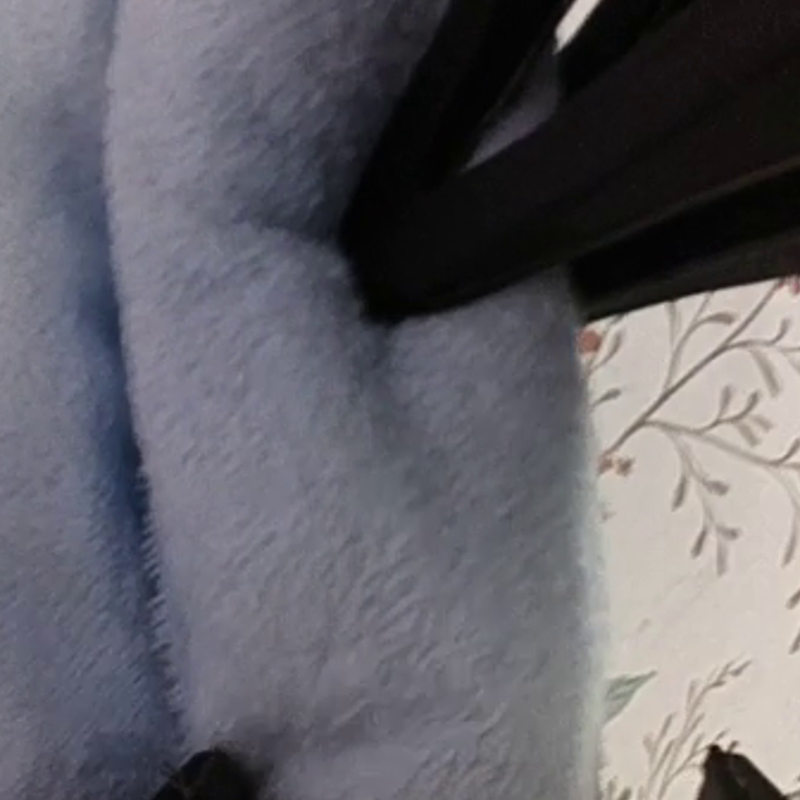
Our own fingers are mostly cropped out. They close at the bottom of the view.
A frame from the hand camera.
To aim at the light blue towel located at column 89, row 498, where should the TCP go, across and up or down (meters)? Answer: left by 0.05 metres / up by 0.03 metres
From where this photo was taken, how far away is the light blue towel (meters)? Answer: 0.11 metres
